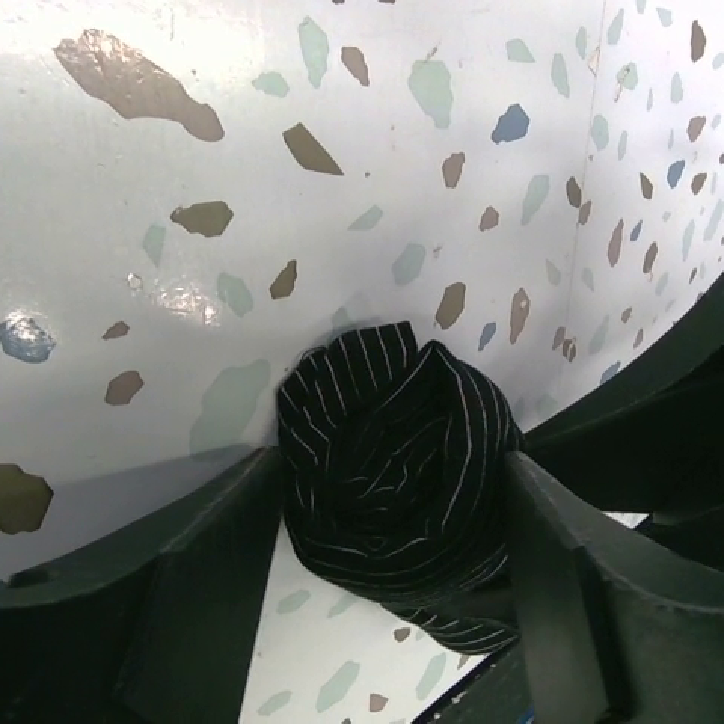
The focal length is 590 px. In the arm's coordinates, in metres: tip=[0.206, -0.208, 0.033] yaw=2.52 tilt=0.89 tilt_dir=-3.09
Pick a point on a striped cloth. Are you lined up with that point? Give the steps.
Striped cloth: at (398, 433)
Spot straight below the gripper: (390, 463)
Gap right in the picture ≈ 0.005 m
Gap up in the picture ≈ 0.006 m
Picture right, in the arm's axes = (cos(yaw), sin(yaw)) = (cos(2.52), sin(2.52)) = (-0.813, 0.582)
Picture up, in the arm's axes = (-sin(yaw), cos(yaw)) = (-0.582, -0.813)
Move = gap right × picture right + gap up × picture up = 0.005 × (-0.813, 0.582) + 0.006 × (-0.582, -0.813) = (-0.008, -0.002) m
Goal = tip + move = (0.206, -0.208) + (-0.008, -0.002) = (0.198, -0.210) m
Distance to move = √((-0.008)² + (-0.002)²) = 0.008 m
Lined up (within 0.02 m)? 0.008 < 0.02, so yes
